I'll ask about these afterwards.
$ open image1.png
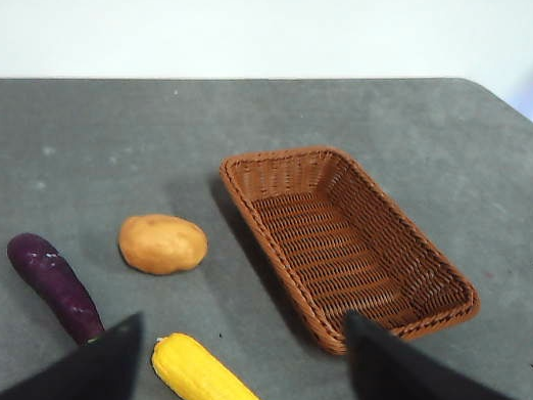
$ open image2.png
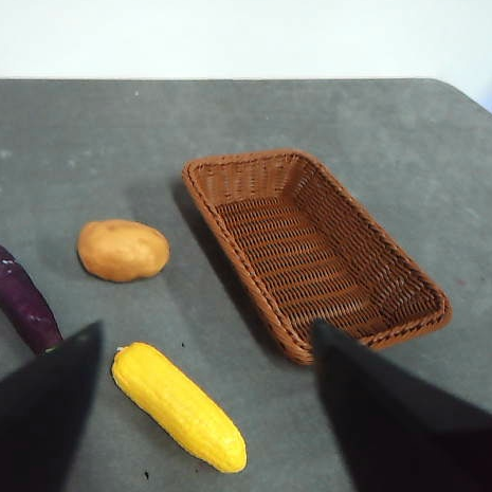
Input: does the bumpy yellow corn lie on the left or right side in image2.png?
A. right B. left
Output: B.
